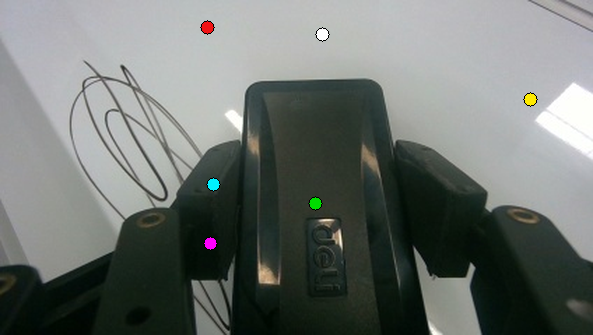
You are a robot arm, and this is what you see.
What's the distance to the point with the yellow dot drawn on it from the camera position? 5.7 inches
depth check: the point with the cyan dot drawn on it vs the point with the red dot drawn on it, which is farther the point with the red dot drawn on it
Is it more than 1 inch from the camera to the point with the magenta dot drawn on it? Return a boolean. true
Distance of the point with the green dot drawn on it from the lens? 3.3 inches
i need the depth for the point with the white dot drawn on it 6.5 inches
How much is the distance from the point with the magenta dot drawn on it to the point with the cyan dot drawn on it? 0.6 inches
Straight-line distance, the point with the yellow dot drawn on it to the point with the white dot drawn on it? 4.3 inches
